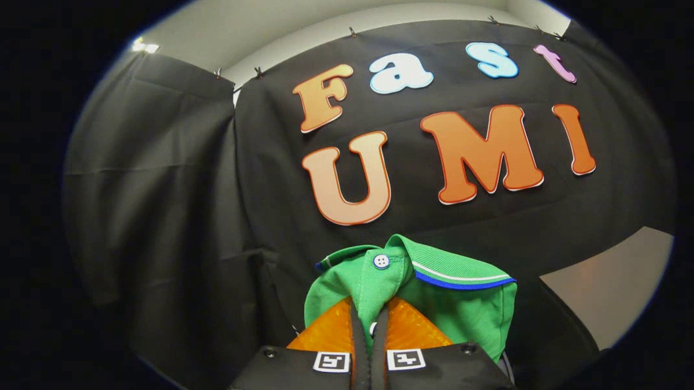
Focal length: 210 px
Prompt: how far away is the spot at (347, 327) from the camera in this shot
(in cm) Format: JSON
Response: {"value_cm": 9.1}

Prompt: How far back from the lens is the spot at (238, 82) (cm)? Format: JSON
Response: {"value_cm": 109.2}

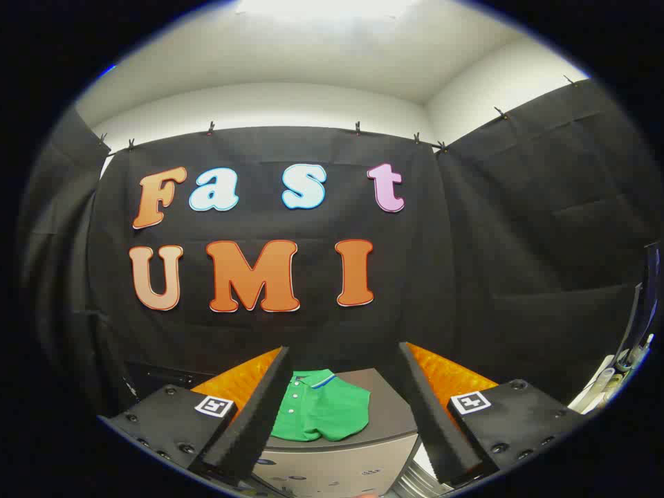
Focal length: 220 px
Prompt: how far away is the spot at (489, 113) from the camera in this shot
(in cm) Format: JSON
Response: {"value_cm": 99.4}

Prompt: How far back from the lens is the spot at (388, 232) (cm)? Format: JSON
Response: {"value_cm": 107.3}

